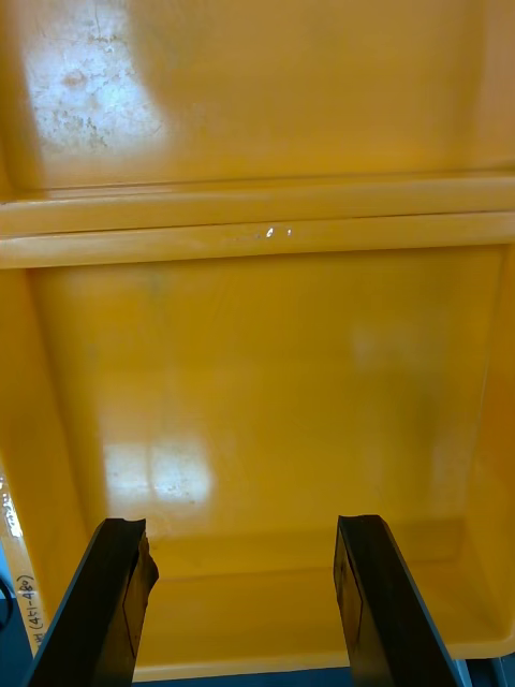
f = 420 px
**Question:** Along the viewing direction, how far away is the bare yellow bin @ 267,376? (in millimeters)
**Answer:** about 288 mm

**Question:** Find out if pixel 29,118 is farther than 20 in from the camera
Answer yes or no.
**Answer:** no

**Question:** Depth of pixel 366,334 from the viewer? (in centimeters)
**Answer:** about 28.1 cm

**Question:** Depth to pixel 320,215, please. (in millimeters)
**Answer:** about 194 mm

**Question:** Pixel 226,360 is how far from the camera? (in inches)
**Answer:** about 11.2 in

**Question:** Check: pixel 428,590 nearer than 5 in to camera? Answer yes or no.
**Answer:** no

